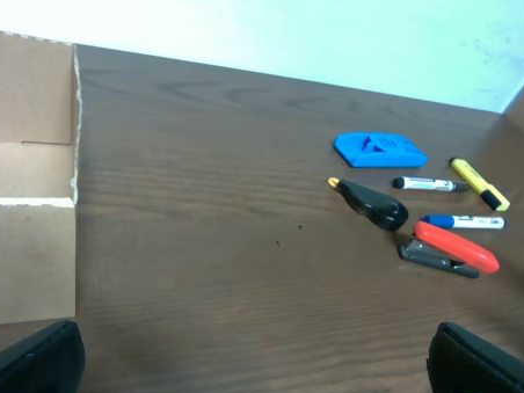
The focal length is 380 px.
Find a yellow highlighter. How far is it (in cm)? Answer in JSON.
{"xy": [499, 203], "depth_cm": 53.2}
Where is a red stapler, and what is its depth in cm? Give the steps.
Location: (437, 248)
Endpoints: (410, 239), (497, 268)
Size in the image = sqrt((497 - 410)^2 + (268 - 239)^2) = 92 px
Real size ≈ 9.5 cm
Distance from the camera = focal length * real size / size in the image = 380 * 9.5 / 92 = 39.2 cm
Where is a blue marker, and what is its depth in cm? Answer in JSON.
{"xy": [463, 224], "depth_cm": 46.1}
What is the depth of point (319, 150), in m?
0.512
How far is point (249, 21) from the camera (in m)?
0.597
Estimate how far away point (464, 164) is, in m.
0.595
